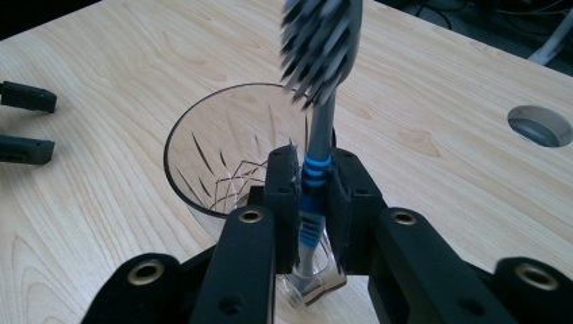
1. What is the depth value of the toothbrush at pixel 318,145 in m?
0.089 m
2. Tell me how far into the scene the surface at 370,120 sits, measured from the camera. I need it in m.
0.269 m
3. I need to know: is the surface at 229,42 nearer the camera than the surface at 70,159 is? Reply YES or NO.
NO
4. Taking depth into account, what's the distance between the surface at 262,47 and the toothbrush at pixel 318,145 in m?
0.288 m
